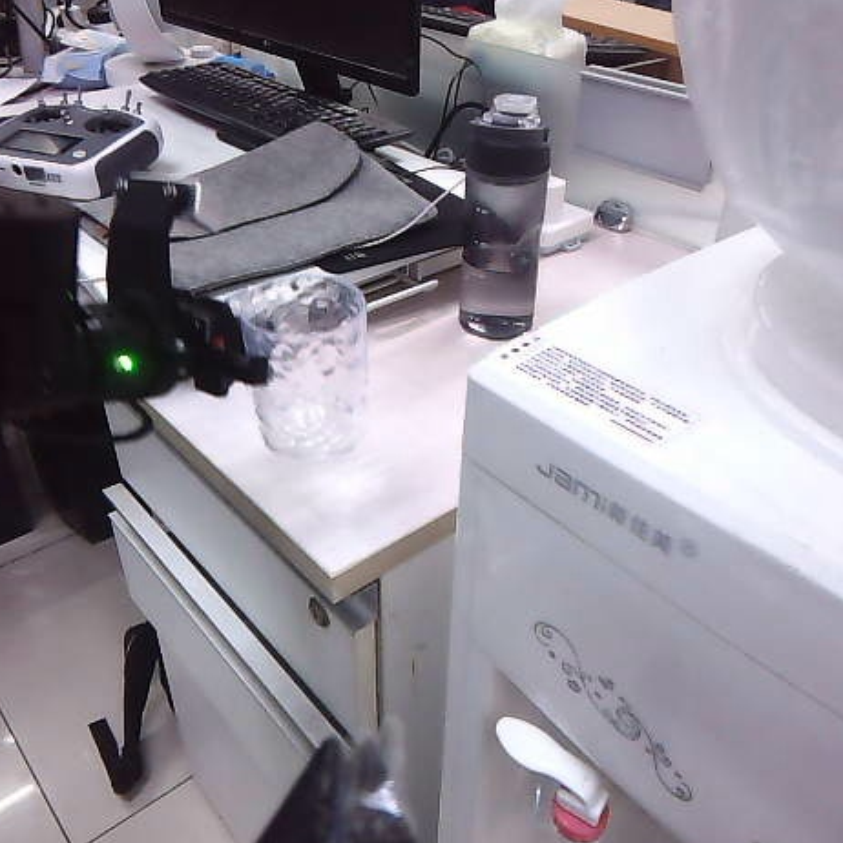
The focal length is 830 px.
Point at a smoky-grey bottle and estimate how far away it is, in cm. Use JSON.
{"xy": [508, 163], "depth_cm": 67.6}
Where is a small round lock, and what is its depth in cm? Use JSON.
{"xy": [322, 619], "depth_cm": 59.7}
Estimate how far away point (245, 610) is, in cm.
73.3
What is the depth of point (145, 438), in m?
0.76
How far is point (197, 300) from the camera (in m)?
0.50
